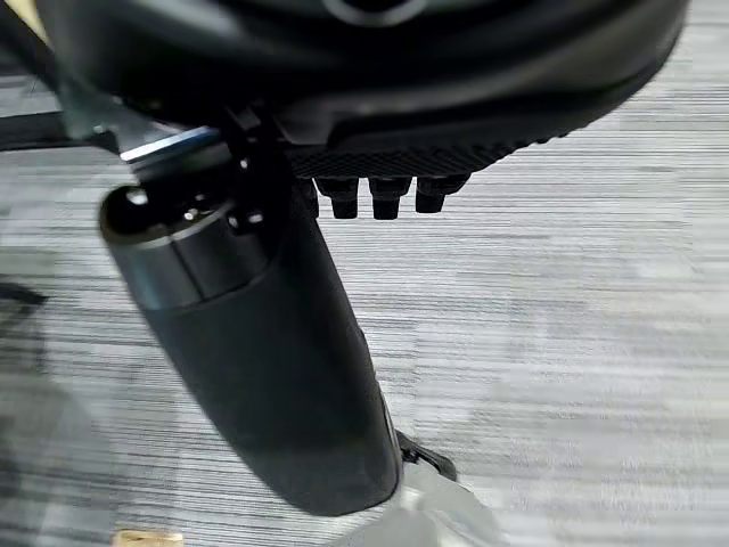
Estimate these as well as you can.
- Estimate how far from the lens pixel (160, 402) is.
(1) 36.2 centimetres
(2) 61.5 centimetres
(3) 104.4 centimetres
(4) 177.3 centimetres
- (2)
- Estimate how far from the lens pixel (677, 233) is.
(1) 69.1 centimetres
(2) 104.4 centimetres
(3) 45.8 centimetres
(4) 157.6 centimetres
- (1)
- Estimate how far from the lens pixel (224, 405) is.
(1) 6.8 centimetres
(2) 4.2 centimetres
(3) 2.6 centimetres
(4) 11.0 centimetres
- (1)
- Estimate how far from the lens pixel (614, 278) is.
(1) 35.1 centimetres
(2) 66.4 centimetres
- (2)
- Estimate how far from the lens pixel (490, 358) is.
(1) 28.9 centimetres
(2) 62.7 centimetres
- (2)
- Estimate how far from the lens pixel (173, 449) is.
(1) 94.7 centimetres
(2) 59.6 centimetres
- (2)
